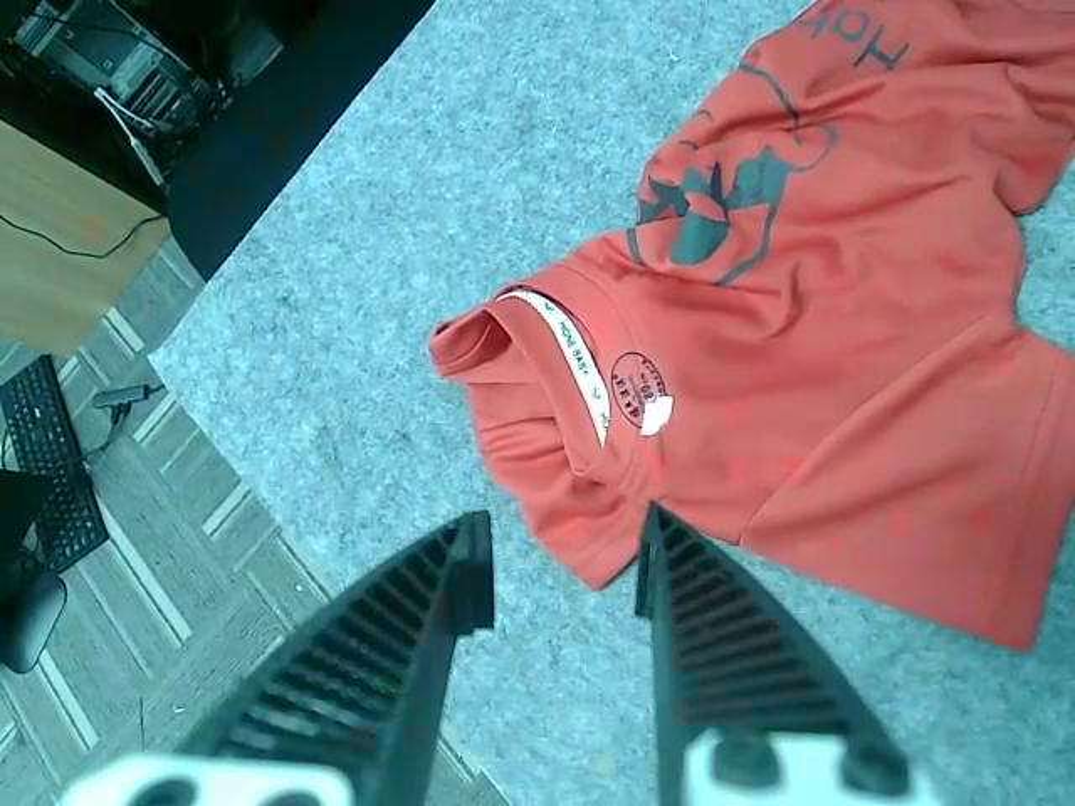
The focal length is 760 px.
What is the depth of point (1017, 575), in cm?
27.0
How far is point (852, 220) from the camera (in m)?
0.295
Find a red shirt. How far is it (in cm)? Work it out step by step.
Pixel: (840, 336)
Opposite edges: (444, 324), (1020, 324)
Apparent size = 1020 − 444 = 576 px
Real size ≈ 22.4 cm
Depth = focal length × real size / apparent size = 760 × 22.4 / 576 = 29.6 cm
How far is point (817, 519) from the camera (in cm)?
29.2
